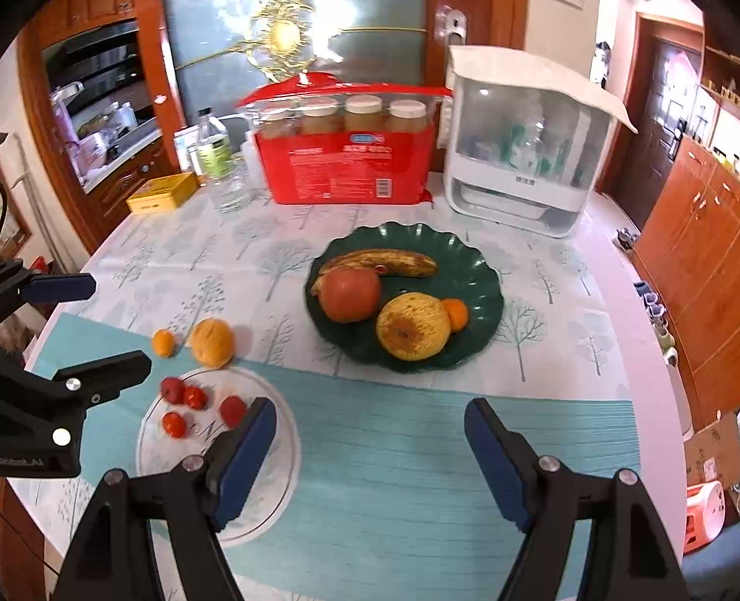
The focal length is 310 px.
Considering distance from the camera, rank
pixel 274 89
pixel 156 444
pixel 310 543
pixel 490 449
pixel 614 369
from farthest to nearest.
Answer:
pixel 274 89 > pixel 614 369 > pixel 156 444 > pixel 310 543 > pixel 490 449

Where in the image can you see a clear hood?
[523,143]

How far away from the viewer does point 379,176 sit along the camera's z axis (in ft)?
1.528

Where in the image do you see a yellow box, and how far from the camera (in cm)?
[164,191], 53.7 cm

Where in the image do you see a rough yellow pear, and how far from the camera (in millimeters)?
[413,326], 268 millimeters

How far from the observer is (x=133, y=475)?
8.44 inches

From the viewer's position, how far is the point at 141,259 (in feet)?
1.479

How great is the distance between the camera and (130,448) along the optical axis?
0.235 m

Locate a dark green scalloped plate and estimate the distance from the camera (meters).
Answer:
(478, 277), 0.368 meters

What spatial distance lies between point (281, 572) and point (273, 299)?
313 mm

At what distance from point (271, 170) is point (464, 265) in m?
0.347

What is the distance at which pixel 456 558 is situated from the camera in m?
0.181

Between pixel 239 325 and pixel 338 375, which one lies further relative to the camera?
pixel 239 325

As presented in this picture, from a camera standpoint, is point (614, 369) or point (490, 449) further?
point (614, 369)

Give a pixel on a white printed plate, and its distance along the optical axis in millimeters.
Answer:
[265, 490], 225 millimeters

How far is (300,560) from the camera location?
182 mm

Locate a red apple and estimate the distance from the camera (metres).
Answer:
[349,294], 0.309 metres

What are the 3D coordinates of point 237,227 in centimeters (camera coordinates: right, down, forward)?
(-23.3, -13.1, 48.7)

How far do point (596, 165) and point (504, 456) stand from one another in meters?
0.483

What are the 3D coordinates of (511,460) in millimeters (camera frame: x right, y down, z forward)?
(41, 45, 71)

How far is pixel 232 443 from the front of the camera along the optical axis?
0.259 ft

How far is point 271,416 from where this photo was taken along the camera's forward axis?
0.346ft

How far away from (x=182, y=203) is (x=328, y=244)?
0.415 metres
